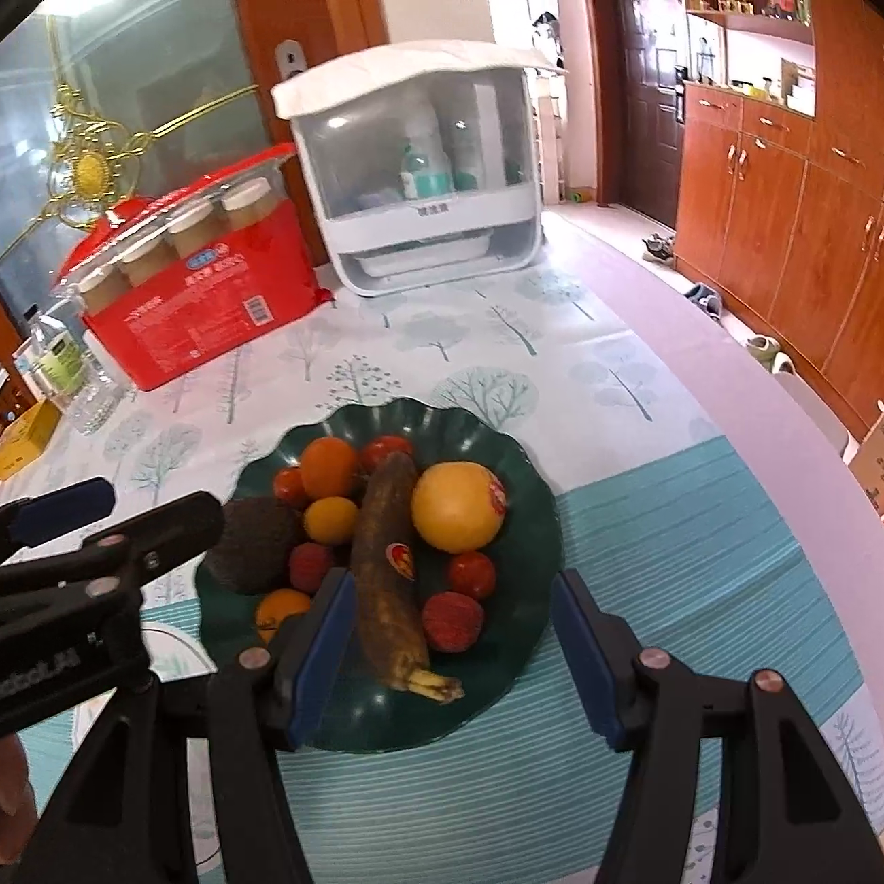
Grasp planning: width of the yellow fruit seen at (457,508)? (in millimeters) ~53mm
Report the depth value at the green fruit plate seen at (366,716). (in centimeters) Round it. ~19cm
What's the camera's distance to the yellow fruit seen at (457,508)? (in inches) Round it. ~9in
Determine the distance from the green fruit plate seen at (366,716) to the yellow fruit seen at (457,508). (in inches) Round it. ~5in
